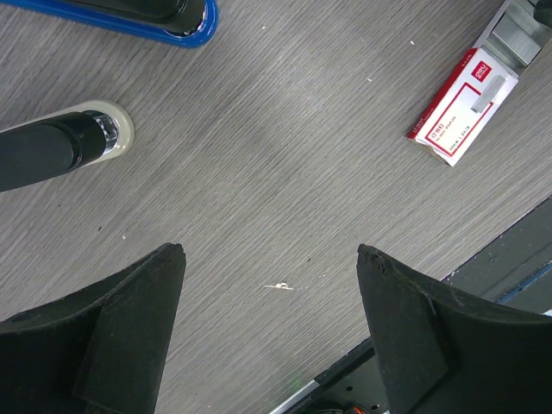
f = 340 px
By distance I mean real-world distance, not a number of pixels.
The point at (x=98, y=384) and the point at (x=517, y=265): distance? About 0.331 metres apart.
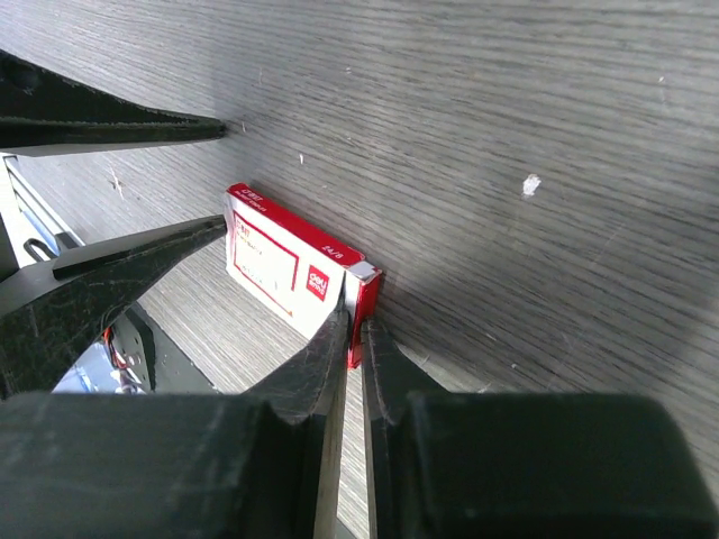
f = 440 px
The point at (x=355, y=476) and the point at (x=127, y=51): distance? About 0.233 metres apart.
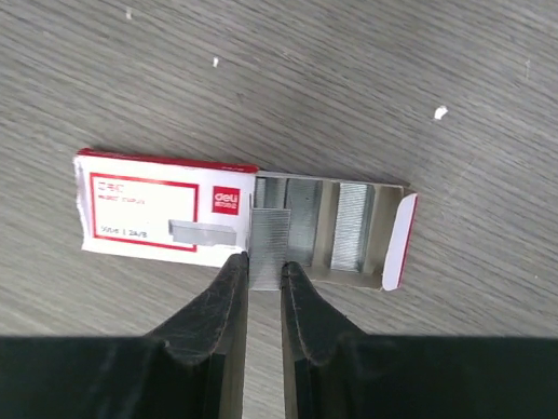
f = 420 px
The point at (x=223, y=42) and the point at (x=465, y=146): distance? About 0.092 metres apart.
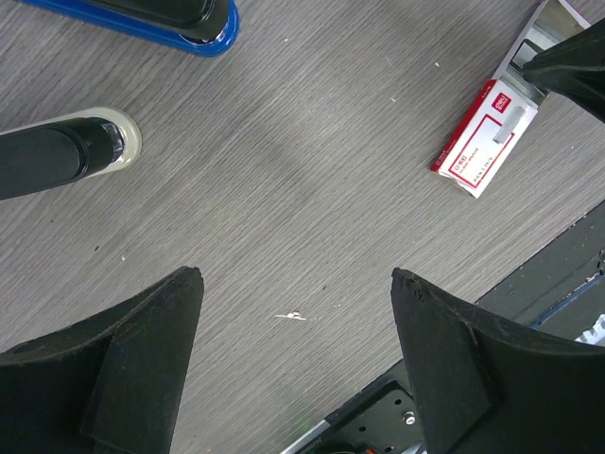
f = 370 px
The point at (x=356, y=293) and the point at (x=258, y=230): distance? About 0.091 metres apart.
